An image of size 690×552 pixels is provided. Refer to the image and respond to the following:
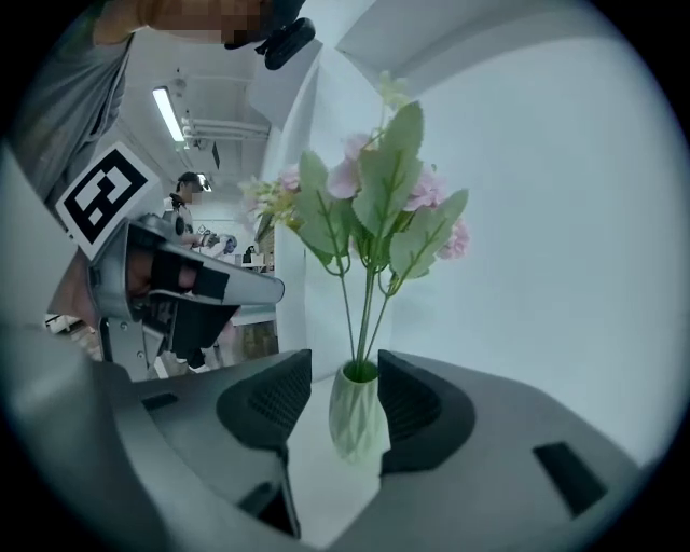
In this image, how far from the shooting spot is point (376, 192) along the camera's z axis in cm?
8.0

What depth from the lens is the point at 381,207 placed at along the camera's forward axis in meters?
0.083

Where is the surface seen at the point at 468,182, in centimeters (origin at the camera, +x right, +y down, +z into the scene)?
(18.5, -13.9, 19.2)

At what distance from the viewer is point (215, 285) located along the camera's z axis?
0.094m

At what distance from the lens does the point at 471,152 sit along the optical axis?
17.6cm

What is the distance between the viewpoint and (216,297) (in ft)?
0.312

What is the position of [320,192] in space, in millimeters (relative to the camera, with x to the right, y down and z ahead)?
(-15, -49, 90)

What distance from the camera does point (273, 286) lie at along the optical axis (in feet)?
0.454

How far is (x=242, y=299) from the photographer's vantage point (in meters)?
0.112

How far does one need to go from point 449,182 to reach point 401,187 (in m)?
0.224

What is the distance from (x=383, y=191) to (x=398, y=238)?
0.028 metres

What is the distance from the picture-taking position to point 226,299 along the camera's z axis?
10.2 centimetres

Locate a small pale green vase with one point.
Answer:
(356,415)
